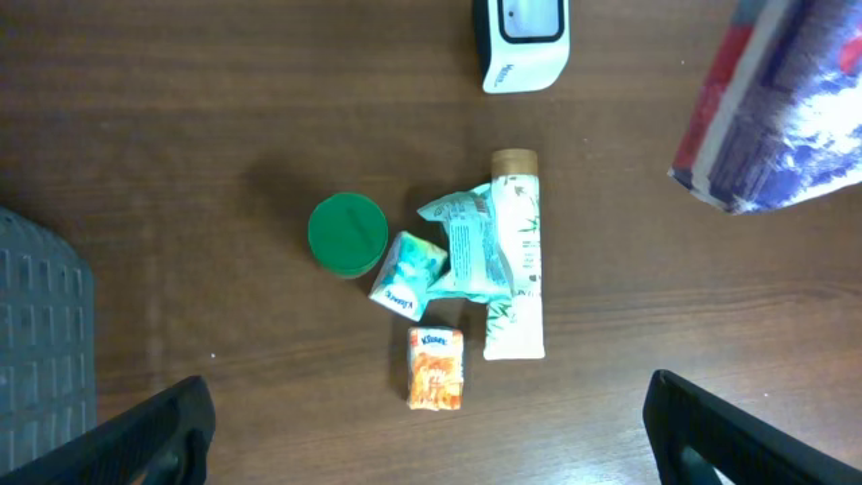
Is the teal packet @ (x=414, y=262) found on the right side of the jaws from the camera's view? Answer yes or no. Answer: No
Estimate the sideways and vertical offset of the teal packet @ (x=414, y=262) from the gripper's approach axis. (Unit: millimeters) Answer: Left: 18 millimeters and down: 128 millimeters
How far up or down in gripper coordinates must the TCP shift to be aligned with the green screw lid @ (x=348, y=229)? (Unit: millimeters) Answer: Down: 77 millimeters
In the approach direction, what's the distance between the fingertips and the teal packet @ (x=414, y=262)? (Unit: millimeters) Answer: 298 millimeters
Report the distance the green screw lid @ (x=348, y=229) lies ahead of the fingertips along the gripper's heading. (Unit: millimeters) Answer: 259 millimeters
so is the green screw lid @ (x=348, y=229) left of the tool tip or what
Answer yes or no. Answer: Yes
